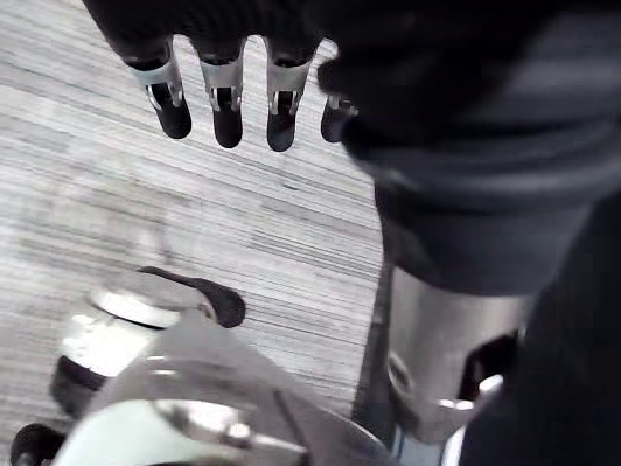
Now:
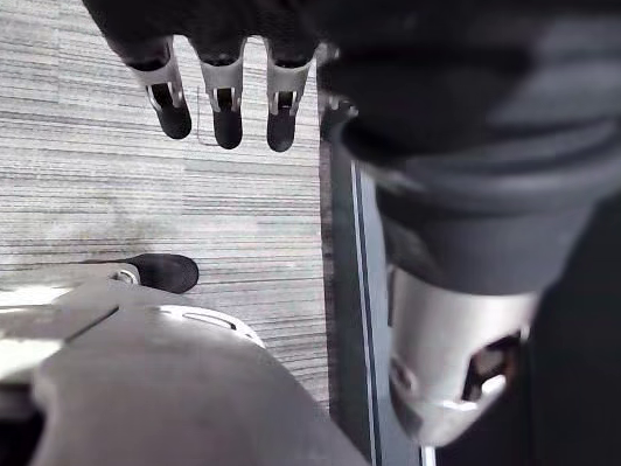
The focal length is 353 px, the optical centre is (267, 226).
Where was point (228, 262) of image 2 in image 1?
[277, 304]
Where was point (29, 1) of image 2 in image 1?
hidden
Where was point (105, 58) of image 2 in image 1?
hidden
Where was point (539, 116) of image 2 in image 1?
on the gripper
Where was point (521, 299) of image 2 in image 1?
on the gripper
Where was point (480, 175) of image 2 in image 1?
on the gripper
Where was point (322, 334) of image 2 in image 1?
[349, 402]
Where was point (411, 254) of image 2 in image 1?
on the gripper
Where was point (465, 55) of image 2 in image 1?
on the gripper
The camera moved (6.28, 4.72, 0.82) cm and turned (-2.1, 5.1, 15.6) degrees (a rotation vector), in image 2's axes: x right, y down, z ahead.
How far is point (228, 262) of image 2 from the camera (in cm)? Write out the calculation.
Match in image 1: (277, 304)
Lens distortion: small
Without the rotation = (277, 304) rotated by (2.1, -5.1, -15.6) degrees = (265, 289)
Shift in x = 265 - 228 = 37 px
Pixels from centre = 265 - 267 = -2 px
Depth = (focal length · move right - pixels from centre · move ahead) / shift = (353 · 6.28 - (-2) · 0.82) / 37 = (2216.84 - (-1.64)) / 37 = 2218.48 / 37 = 60.0 cm
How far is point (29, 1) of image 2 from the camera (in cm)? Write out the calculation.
Match in image 1: hidden, so can't triangulate
Estimated depth ≈ 55.1 cm
